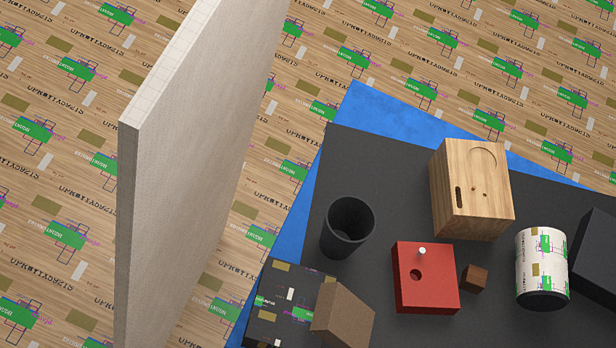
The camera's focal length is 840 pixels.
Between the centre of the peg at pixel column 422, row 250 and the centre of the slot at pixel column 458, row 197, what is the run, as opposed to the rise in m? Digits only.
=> 0.087
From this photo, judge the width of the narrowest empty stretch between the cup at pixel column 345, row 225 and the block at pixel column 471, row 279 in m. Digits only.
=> 0.162
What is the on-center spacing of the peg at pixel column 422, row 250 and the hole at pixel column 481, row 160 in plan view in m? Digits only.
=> 0.166
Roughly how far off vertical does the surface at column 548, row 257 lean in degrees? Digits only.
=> 79
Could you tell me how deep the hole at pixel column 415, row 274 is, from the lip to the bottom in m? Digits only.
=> 0.017
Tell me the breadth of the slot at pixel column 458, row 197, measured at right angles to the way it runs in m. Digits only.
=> 0.009
